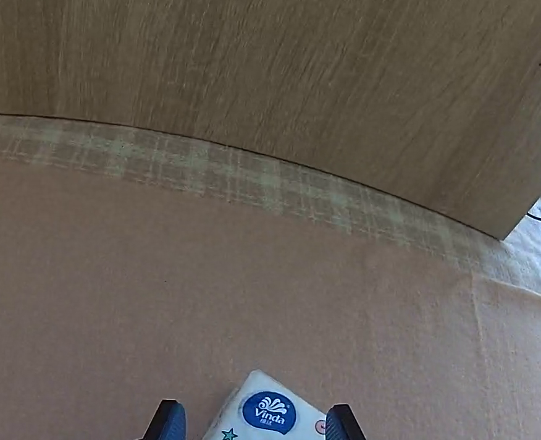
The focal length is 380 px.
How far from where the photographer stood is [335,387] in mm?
171

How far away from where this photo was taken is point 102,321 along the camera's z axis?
0.15m

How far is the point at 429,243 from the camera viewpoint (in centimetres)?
26.7

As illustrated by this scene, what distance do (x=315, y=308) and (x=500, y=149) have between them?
0.635 ft

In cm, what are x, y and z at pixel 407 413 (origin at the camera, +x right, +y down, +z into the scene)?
(7.6, 9.9, 17.5)

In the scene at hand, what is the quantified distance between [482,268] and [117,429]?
0.28 meters

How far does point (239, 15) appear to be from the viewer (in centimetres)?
19.6

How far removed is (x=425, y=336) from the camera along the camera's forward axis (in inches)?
8.29

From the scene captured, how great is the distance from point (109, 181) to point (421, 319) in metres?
0.20

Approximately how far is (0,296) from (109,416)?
79 millimetres

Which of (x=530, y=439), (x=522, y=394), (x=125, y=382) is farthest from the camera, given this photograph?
(x=522, y=394)

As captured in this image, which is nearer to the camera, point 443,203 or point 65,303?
point 65,303

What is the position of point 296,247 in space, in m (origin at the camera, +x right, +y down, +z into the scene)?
(0.015, 0.016, 0.218)

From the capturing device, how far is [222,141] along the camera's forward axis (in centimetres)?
24.9

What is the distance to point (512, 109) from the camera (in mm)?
229

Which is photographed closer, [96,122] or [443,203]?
[96,122]

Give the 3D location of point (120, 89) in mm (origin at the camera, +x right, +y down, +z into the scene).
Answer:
(-91, -87, 219)

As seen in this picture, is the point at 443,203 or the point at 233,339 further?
the point at 443,203

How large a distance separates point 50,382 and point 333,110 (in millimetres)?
219

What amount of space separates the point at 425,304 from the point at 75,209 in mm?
216

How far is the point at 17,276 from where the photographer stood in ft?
0.50

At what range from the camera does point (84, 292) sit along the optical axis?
16.0 cm

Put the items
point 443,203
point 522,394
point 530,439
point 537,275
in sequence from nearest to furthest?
point 530,439 < point 522,394 < point 443,203 < point 537,275
